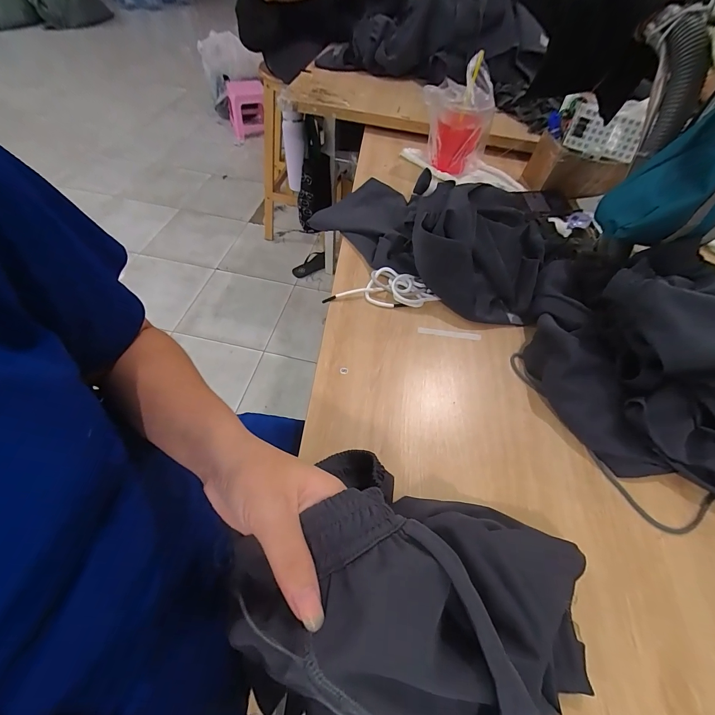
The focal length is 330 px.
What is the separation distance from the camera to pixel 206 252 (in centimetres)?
182.4

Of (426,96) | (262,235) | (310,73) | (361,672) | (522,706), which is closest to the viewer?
(361,672)

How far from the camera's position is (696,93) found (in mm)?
419

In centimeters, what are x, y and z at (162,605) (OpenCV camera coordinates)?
(-16.3, 20.8, 27.8)

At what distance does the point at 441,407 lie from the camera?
0.445 meters

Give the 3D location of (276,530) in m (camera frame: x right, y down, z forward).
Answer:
(-0.044, 0.094, 0.181)

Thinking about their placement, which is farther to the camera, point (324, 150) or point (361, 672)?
point (324, 150)

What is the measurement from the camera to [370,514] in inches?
7.93

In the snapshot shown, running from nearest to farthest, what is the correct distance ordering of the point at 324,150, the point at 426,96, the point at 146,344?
the point at 146,344, the point at 426,96, the point at 324,150

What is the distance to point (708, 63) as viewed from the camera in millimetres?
407

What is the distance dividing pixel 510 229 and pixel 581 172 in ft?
1.116

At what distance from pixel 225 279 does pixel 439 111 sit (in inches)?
48.68

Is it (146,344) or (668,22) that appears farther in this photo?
(668,22)

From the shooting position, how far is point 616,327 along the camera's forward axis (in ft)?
1.441

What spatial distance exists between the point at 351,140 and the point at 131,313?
39.43 inches

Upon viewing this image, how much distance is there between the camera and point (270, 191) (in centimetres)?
163.6

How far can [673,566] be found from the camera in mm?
353

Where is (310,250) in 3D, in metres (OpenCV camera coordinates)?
(-0.244, -0.563, 1.738)

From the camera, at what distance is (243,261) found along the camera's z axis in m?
1.717

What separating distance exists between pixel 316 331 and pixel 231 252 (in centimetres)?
77.2

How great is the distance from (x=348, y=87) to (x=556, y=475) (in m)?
1.010

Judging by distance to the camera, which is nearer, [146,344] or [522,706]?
[522,706]

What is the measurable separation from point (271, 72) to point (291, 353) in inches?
40.07
